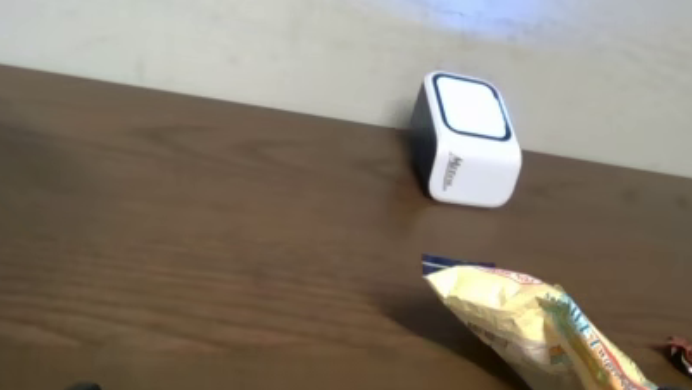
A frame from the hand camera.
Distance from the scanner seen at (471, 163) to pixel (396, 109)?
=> Approximately 16.0 cm
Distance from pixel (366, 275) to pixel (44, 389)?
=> Approximately 21.2 cm
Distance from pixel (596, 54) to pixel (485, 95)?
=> Approximately 18.0 cm
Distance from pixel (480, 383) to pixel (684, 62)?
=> Approximately 53.0 cm
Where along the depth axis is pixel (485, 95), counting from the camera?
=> Approximately 55.5 cm
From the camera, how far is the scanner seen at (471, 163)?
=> Approximately 50.1 cm
